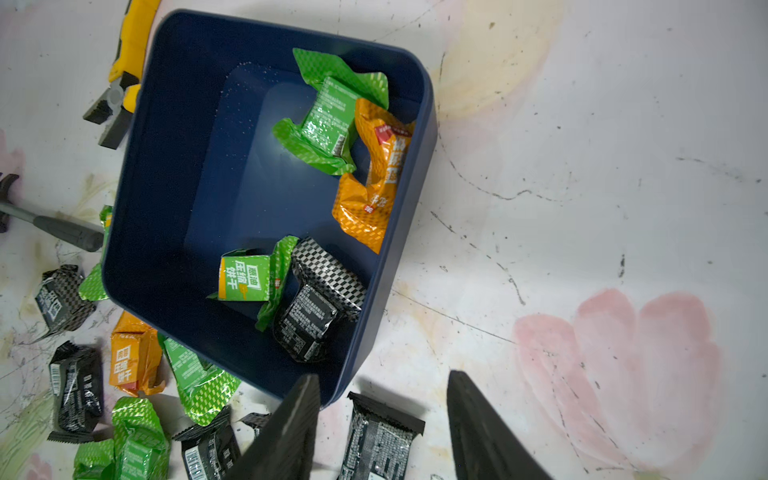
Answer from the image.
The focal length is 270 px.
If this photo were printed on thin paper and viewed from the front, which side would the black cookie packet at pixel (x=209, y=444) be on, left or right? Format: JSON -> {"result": "left"}
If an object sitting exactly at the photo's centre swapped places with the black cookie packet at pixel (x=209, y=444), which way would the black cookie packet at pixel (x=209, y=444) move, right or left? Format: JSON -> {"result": "right"}
